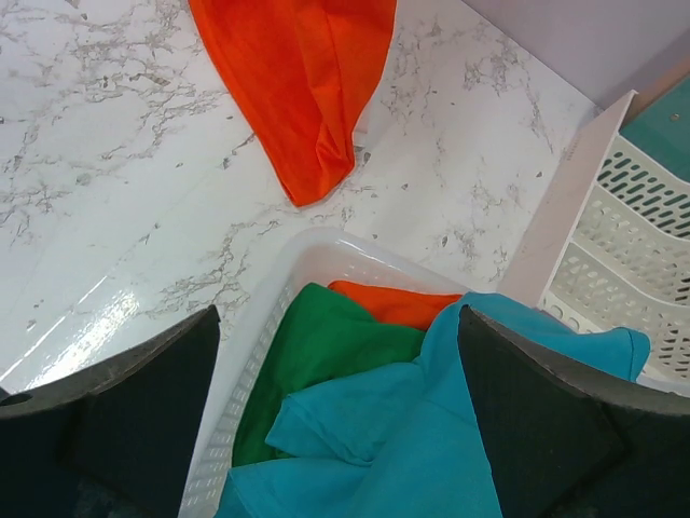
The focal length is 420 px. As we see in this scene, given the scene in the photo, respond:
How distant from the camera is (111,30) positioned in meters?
0.453

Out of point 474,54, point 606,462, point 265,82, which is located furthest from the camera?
point 474,54

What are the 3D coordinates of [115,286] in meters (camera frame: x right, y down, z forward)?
(-0.203, 0.024, 0.374)

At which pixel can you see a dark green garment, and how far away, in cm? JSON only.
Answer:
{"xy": [323, 356], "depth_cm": 31.6}

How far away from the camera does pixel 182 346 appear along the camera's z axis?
0.116 metres

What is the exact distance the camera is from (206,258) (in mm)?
401

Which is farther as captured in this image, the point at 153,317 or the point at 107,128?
the point at 107,128

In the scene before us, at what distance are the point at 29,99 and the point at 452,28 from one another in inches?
20.38

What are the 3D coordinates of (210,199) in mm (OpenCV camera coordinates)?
(-132, -61, 420)

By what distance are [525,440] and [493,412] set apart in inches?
0.79

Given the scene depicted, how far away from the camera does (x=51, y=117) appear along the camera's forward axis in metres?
0.408

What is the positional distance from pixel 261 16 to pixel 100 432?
53.5cm

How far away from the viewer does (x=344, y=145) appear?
0.434 m

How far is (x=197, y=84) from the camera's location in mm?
457

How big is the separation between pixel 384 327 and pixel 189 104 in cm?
32.0

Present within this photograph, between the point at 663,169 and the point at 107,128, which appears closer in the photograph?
the point at 107,128

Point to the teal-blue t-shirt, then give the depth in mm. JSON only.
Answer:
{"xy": [399, 442], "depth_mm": 249}

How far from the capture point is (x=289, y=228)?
0.431m

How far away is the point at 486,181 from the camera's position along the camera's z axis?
1.675ft

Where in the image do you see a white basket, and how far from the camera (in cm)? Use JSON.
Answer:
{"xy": [259, 324], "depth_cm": 29.1}
